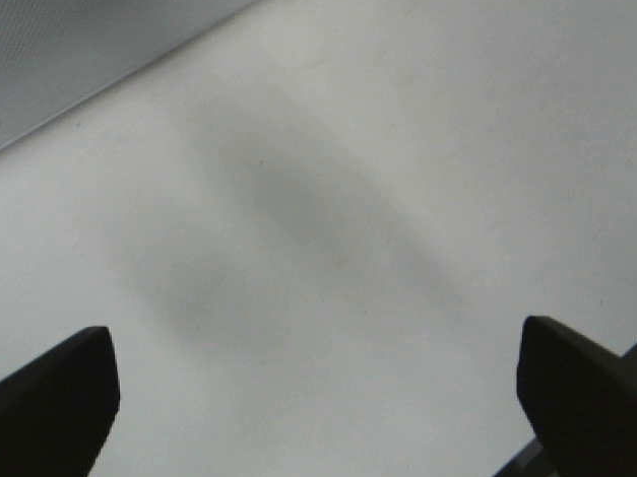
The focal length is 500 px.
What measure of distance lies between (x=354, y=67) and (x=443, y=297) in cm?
17.0

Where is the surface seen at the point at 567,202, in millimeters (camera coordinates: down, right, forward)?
(-26, 176, 359)

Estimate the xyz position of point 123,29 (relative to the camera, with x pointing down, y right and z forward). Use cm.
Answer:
(-10.9, -10.2, 25.9)

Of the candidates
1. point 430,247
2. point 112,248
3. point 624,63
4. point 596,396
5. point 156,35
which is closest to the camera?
point 596,396

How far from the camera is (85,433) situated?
4.18 inches

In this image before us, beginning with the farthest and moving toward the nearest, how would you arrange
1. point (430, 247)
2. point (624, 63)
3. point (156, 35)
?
point (624, 63), point (430, 247), point (156, 35)

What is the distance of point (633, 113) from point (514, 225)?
0.426ft

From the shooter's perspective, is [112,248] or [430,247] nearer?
[112,248]

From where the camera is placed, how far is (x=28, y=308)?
0.995 ft

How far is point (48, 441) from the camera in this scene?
93 millimetres

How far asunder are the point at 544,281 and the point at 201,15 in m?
0.285

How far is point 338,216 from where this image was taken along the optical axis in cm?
33.5

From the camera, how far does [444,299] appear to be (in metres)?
0.340

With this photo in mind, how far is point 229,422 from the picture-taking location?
0.315 m

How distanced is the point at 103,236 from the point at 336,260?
0.485ft

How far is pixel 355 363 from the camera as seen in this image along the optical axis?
328 millimetres

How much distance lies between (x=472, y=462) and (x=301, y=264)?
0.553ft

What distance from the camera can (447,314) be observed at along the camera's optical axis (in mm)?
340

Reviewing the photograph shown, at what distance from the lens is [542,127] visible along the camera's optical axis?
14.24 inches

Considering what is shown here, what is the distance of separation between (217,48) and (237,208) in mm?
110

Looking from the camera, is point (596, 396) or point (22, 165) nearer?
point (596, 396)

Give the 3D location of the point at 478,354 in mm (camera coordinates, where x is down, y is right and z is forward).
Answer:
(77, 106, 340)

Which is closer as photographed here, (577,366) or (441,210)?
(577,366)
